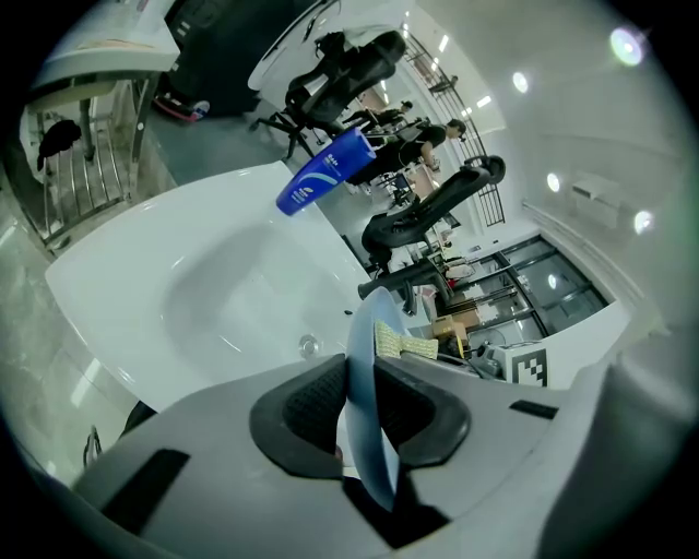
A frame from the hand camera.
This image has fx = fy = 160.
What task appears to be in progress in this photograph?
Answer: Apparently washing a dish at a basin
Say whether point (377, 404) sits closer to the lens than point (497, 218) does. Yes or no?
Answer: yes
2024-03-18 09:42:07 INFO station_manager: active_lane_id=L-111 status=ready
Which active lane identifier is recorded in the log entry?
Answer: The active lane identifier is L-111.
How much more distant from the viewpoint is point (426, 212) than the plate located at (364, 370)? Round it.
Answer: 25 inches
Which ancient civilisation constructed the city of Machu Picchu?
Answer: The Inca
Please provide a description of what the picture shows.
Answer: A wide-angle view shows a gripper holding a thin, pale blue object beside a white basin, with a blue bottle on the rim and people and office chairs in the background.
Please tell me the depth of point (501, 276) as seen from the camera. Round it.
Answer: 153 inches
